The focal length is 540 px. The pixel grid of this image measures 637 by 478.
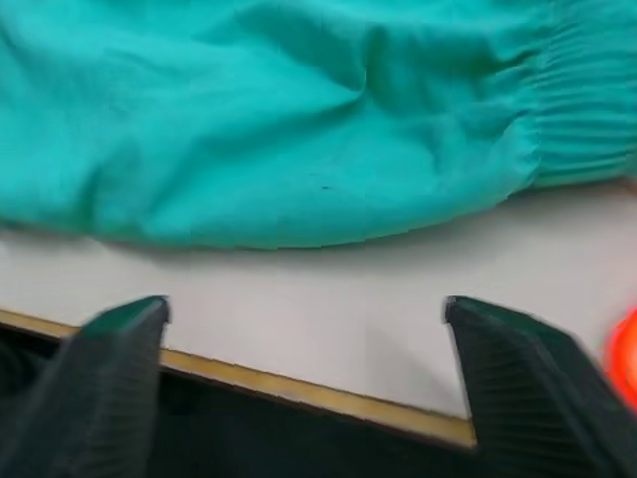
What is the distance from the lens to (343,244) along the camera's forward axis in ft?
0.50

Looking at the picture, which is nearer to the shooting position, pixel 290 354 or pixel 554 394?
pixel 554 394

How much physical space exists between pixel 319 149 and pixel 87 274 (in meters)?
0.10

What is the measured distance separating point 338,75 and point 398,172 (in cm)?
3.3

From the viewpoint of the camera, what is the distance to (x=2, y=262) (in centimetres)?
20.1

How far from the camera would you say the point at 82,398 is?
6.3 centimetres

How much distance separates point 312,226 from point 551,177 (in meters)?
0.06

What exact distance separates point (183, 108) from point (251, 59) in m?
0.03

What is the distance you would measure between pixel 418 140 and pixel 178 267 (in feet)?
0.27

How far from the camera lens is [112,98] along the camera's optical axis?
17.2 cm

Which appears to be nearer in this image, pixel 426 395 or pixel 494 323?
pixel 494 323

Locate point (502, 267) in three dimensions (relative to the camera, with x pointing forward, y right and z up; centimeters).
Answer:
(12.7, 4.3, -0.7)

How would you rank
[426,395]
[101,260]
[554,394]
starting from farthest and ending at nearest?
[101,260]
[426,395]
[554,394]

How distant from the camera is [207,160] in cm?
15.2

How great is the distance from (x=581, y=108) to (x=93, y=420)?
109mm

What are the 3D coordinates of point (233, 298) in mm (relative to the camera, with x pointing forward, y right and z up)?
(156, -25, -18)

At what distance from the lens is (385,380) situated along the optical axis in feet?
0.43

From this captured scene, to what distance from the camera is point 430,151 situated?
5.16 inches

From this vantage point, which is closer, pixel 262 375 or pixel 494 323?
pixel 494 323

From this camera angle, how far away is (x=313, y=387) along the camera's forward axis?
0.440ft

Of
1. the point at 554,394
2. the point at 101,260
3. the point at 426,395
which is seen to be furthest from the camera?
the point at 101,260

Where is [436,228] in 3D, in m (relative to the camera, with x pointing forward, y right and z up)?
(0.140, 0.030, 0.003)

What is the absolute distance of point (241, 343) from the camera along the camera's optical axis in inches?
5.89
